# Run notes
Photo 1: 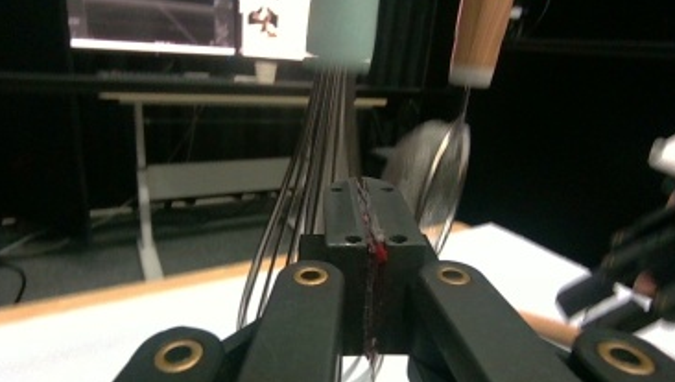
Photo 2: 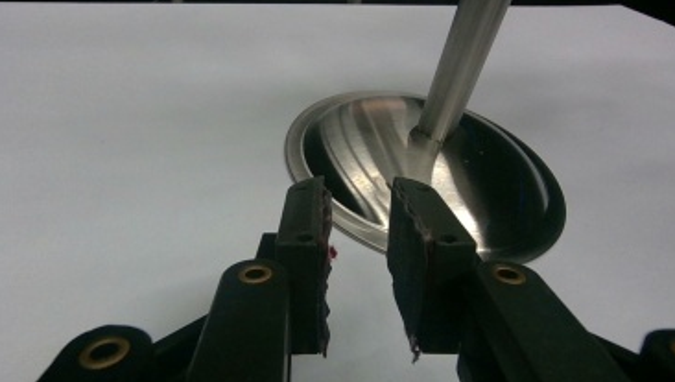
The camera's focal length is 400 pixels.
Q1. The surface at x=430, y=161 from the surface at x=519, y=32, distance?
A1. approximately 1 ft

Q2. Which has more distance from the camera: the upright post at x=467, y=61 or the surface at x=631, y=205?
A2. the surface at x=631, y=205

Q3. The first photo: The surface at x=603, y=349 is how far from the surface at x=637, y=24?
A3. approximately 5 ft

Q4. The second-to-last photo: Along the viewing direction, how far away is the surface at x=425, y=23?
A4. approximately 8 ft

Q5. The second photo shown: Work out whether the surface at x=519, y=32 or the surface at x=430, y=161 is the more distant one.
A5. the surface at x=519, y=32

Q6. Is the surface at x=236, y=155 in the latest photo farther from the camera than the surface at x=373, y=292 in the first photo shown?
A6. yes

